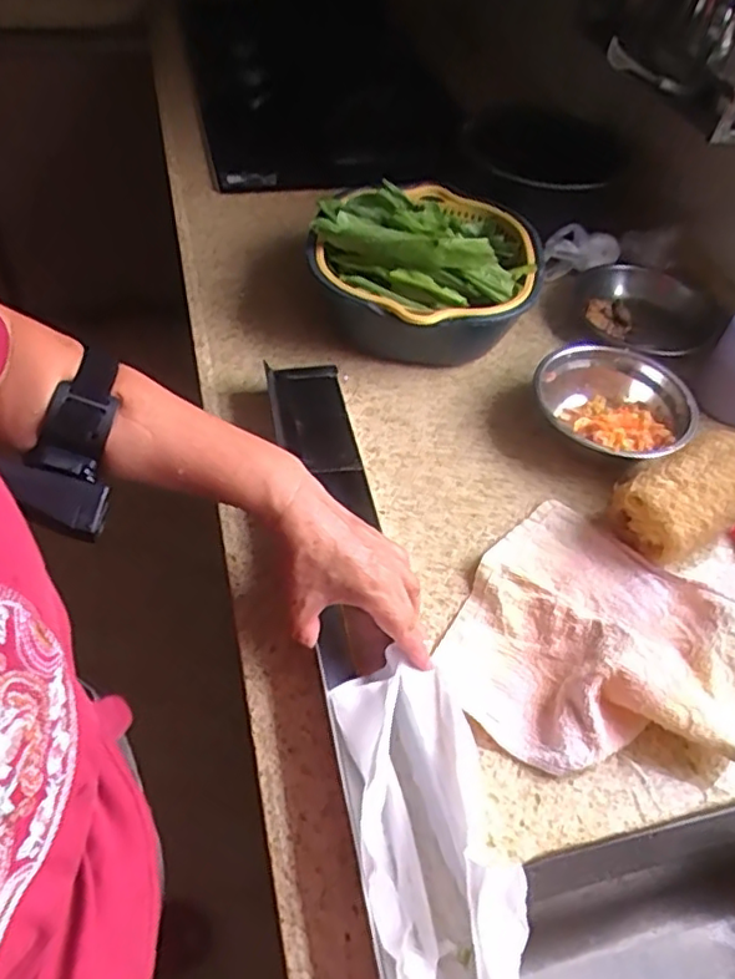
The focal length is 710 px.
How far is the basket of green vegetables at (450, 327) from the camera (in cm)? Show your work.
Opposite edges: (307, 263), (540, 263)
Actual size ~ 24.6 cm
Size in pixels = 540 - 307 = 233 px
Distance from the camera = focal length * actual size / size in pixels = 710 * 24.6 / 233 = 75.0 cm
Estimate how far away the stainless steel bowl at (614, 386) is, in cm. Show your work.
Opposite edges: (533, 379), (698, 423)
Actual size ~ 16.6 cm
Size in pixels = sqrt((698 - 533)**2 + (423 - 379)**2) = 171 px
Distance from the camera = focal length * actual size / size in pixels = 710 * 16.6 / 171 = 68.9 cm
